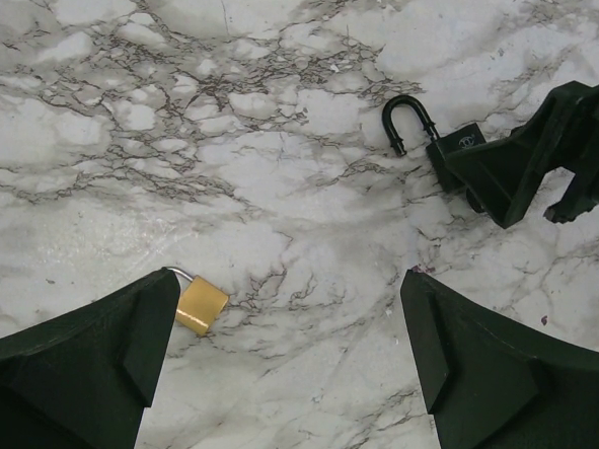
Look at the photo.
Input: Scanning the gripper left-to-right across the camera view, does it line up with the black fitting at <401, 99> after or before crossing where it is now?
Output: after
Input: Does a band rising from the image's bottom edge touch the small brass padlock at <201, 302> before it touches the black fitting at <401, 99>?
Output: yes
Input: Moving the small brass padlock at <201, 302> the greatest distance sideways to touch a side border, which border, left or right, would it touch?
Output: right
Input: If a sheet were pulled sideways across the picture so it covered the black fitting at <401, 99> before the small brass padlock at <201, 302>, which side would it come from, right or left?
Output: right
